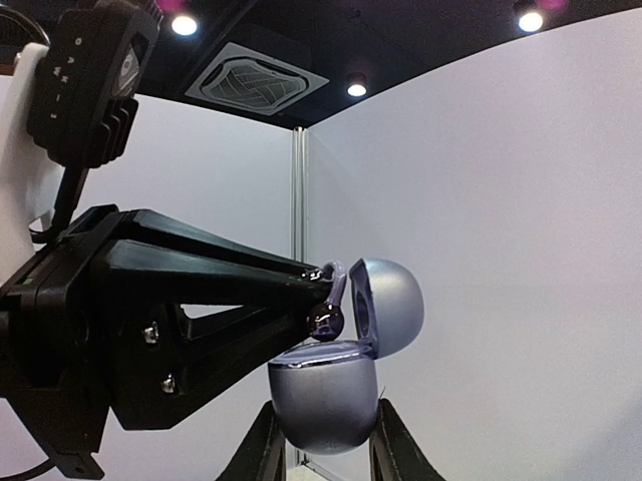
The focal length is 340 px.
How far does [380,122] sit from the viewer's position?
2.360ft

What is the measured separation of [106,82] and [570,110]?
58.1cm

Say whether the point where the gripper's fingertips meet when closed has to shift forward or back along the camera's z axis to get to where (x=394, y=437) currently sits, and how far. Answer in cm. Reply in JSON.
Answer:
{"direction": "back", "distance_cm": 2.4}

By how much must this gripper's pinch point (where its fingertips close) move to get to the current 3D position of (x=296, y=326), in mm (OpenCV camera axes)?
(-10, -23, 22)

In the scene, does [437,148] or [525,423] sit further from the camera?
[437,148]

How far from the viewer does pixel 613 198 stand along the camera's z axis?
0.365 metres

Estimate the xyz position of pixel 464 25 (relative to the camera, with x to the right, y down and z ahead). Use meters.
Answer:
(1.084, -1.626, 2.100)

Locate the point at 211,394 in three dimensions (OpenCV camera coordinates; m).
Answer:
(-0.038, 0.053, 0.105)

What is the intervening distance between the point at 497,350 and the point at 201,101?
2.998 meters

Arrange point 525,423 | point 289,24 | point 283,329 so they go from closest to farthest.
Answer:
point 283,329
point 525,423
point 289,24

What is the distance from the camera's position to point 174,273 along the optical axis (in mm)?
87

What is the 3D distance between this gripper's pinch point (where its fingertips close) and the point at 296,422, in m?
0.027

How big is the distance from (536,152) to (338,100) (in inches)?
115.40

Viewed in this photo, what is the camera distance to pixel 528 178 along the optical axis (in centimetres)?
47.2

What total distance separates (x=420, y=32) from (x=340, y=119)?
203.6cm

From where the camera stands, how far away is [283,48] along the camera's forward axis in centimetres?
235.4

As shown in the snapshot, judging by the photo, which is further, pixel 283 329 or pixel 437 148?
pixel 437 148

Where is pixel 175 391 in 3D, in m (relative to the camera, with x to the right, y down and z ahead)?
(-0.048, 0.050, 0.098)

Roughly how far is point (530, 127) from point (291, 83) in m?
2.536

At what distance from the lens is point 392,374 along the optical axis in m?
0.656

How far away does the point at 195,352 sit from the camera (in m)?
0.112

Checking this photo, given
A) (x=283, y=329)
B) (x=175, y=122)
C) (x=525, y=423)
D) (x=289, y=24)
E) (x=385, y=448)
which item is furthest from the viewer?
(x=289, y=24)

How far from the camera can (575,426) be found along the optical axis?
369 millimetres

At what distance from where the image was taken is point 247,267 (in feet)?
0.353

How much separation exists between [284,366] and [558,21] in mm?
2640

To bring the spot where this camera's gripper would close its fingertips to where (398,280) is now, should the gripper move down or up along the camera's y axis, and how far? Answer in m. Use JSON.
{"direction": "up", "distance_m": 0.040}

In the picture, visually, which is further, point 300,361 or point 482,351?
point 482,351
